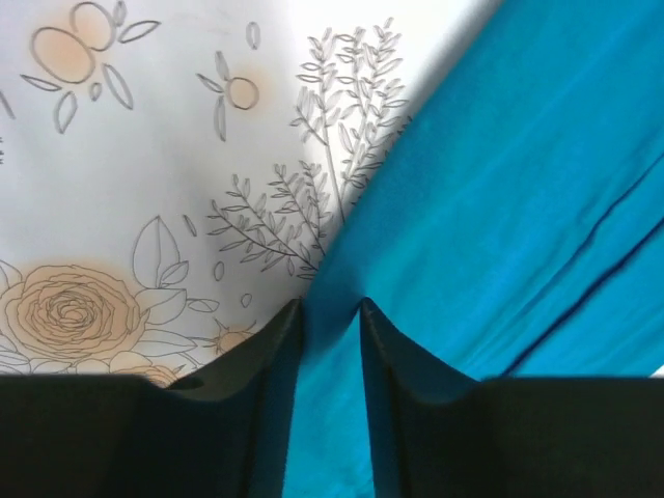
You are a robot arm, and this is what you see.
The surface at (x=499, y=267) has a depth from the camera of 15.6 centimetres.
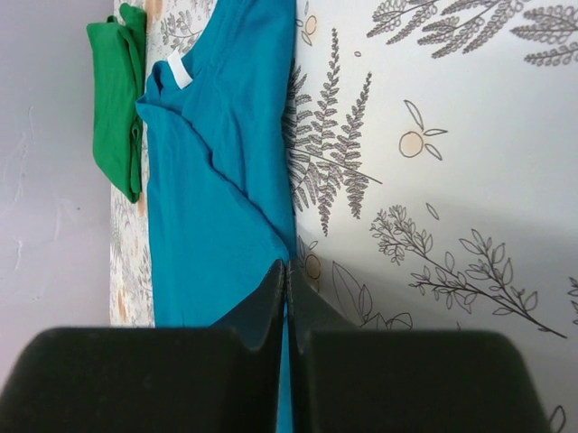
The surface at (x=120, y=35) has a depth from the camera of 35.5 centimetres.
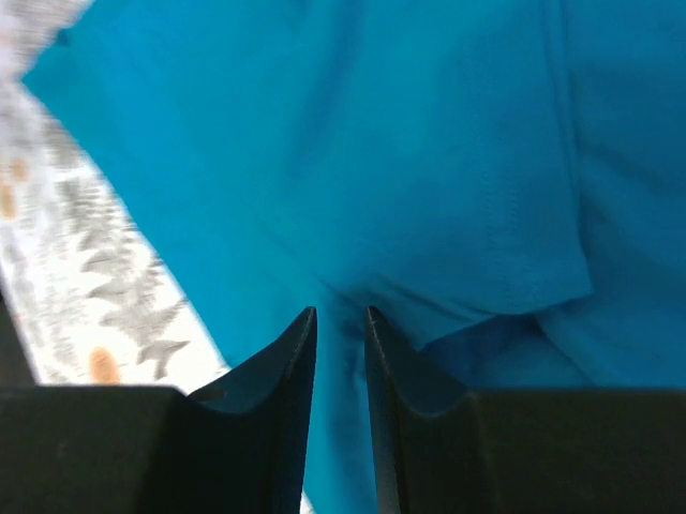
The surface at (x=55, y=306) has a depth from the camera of 32.5 centimetres.
